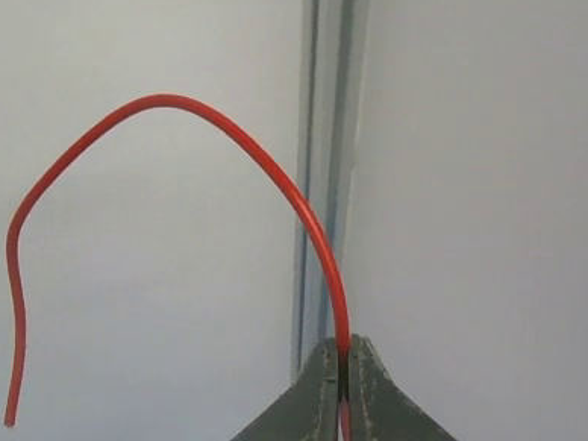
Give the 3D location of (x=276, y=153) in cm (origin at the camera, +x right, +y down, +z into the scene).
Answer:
(-1.2, -4.8, 44.0)

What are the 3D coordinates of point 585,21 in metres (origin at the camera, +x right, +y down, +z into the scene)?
(0.127, -0.086, 0.254)

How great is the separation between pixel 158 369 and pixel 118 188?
0.601 feet

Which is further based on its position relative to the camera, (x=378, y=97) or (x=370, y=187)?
(x=370, y=187)

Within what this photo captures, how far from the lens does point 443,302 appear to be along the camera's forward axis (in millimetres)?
376

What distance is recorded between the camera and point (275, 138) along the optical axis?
43.3 cm

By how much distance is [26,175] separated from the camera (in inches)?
14.41

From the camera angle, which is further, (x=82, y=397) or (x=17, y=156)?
(x=82, y=397)

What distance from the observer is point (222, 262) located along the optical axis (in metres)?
0.473

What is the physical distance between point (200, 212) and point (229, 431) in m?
0.280

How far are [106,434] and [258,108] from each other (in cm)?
31.9

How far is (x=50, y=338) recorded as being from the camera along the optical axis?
0.437 metres

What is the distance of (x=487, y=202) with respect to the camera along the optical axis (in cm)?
32.5

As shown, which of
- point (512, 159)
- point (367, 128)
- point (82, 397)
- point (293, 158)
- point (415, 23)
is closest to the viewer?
point (512, 159)

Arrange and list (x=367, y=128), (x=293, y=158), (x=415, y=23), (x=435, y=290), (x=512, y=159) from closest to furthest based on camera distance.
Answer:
(x=512, y=159), (x=415, y=23), (x=435, y=290), (x=367, y=128), (x=293, y=158)

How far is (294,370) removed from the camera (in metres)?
0.593

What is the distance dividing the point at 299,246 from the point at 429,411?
170mm

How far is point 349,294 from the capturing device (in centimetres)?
49.0

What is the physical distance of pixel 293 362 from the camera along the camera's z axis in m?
0.587

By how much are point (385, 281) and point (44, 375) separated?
26.6cm

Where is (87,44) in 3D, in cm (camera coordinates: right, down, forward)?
(-11.2, -9.5, 34.3)

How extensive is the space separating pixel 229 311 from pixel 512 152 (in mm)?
288

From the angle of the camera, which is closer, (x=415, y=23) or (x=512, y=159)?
(x=512, y=159)
